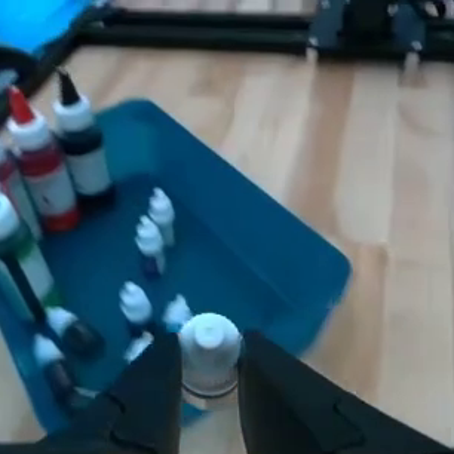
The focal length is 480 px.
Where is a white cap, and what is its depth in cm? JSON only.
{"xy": [134, 301], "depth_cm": 29.4}
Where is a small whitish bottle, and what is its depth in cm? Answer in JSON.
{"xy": [211, 339], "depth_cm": 10.1}
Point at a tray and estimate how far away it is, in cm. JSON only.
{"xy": [257, 272], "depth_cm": 35.5}
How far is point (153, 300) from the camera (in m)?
0.349
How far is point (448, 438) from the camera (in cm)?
26.5
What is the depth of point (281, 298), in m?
0.338
